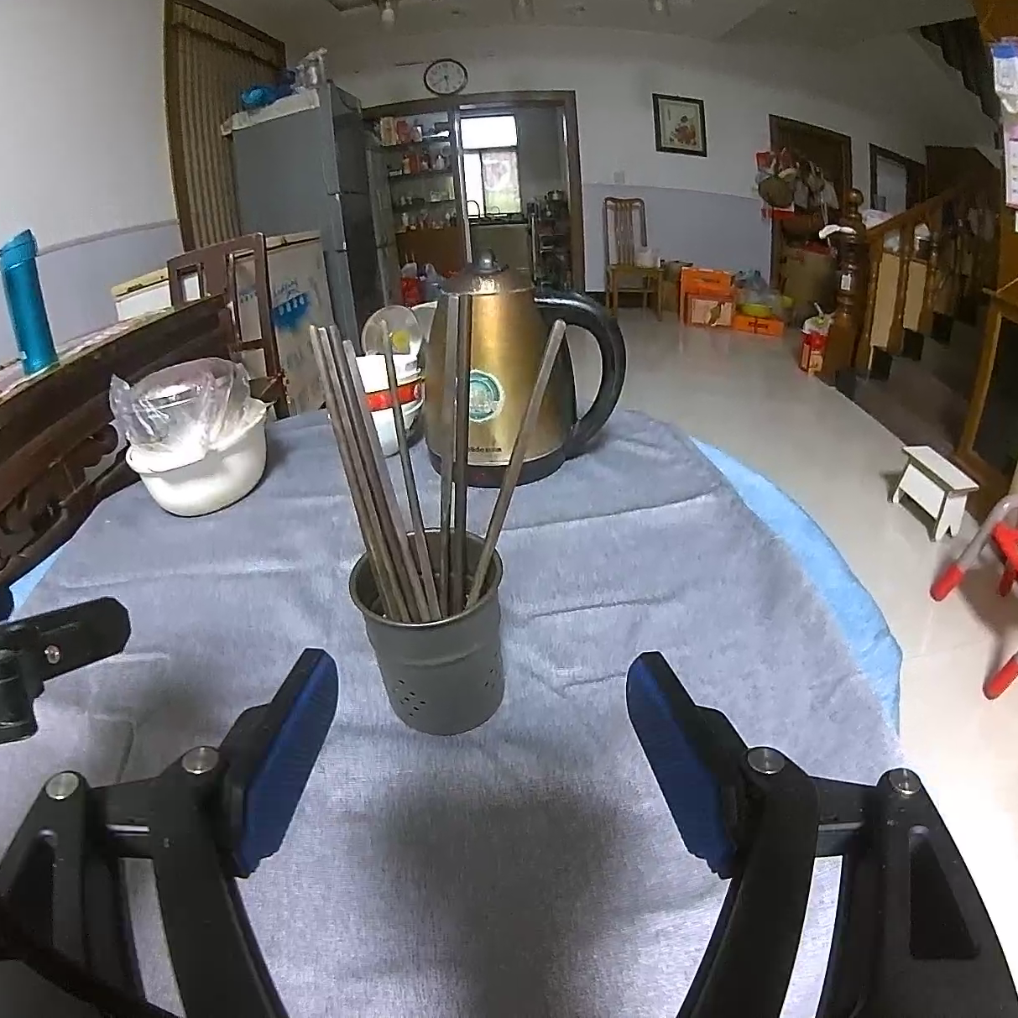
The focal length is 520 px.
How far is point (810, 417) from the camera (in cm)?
210.7
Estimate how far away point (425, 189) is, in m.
3.872
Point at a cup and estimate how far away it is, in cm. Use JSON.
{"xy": [443, 667], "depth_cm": 25.6}
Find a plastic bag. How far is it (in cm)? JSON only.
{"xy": [173, 414], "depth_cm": 46.1}
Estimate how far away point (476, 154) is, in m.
3.827
